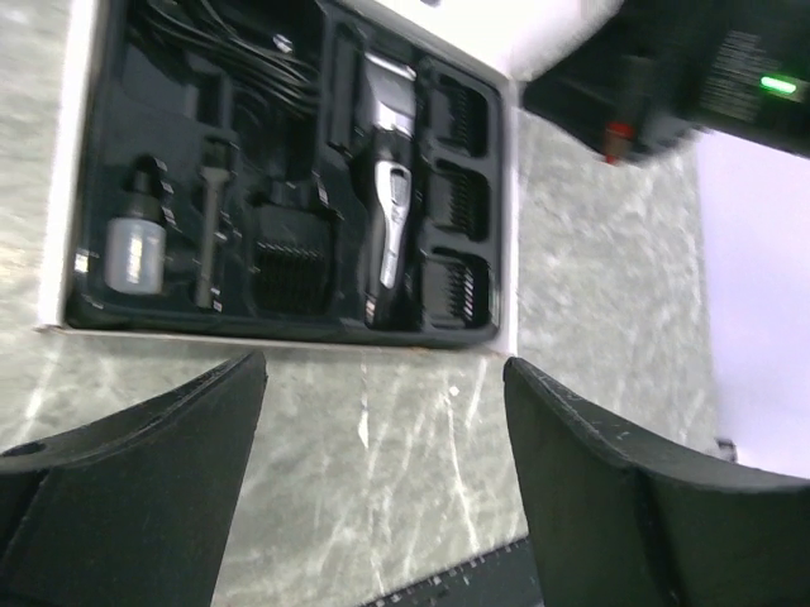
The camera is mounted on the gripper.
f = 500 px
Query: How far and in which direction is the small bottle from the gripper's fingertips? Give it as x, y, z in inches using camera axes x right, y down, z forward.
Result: (-4.3, -1.9, 2.4)
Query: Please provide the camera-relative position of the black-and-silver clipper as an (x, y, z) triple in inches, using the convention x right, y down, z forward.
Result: (-0.4, -4.9, 12.2)
